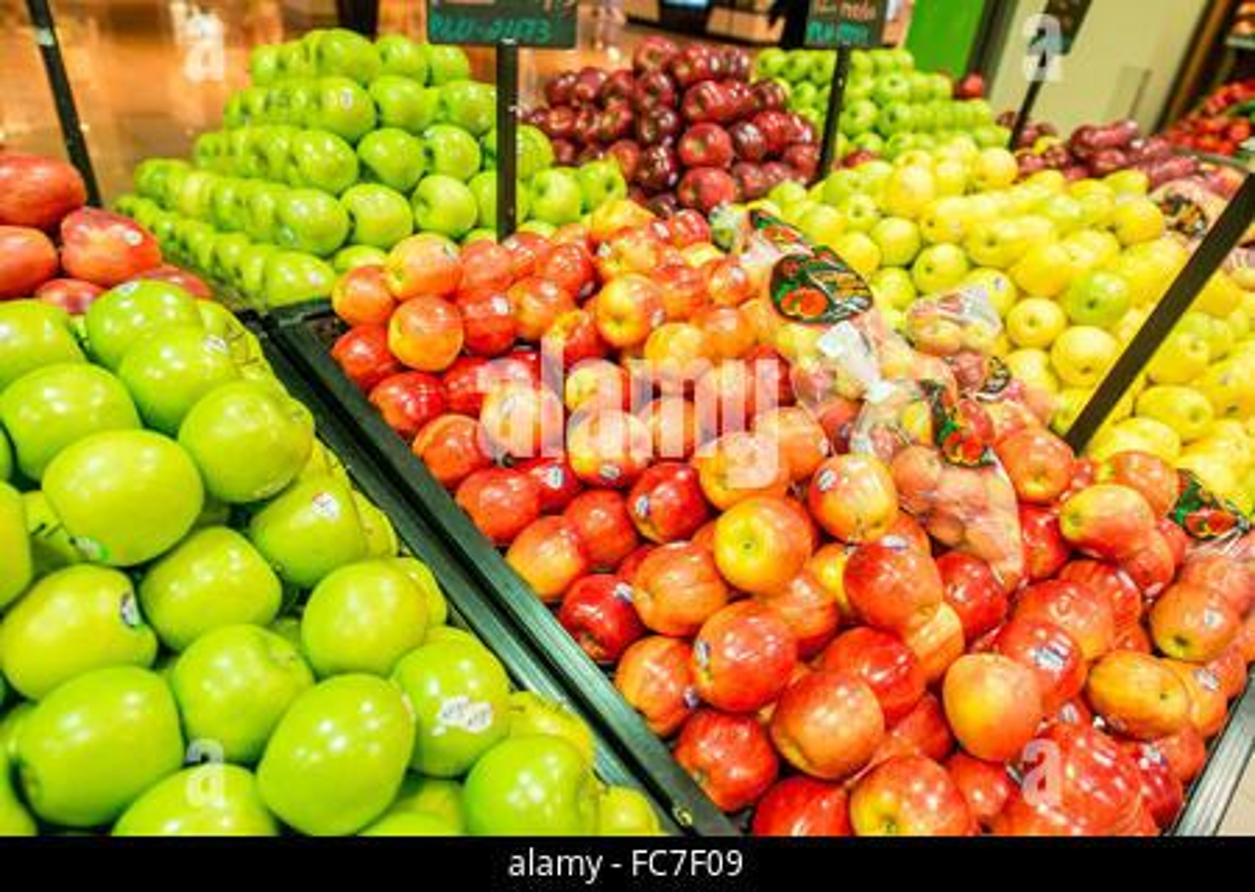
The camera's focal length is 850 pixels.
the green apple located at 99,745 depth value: 16 in
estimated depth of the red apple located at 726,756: 23 in
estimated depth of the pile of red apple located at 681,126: 56 in
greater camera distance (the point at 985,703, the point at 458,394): The point at 458,394
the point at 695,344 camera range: 30 in
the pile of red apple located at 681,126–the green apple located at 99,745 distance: 50 in
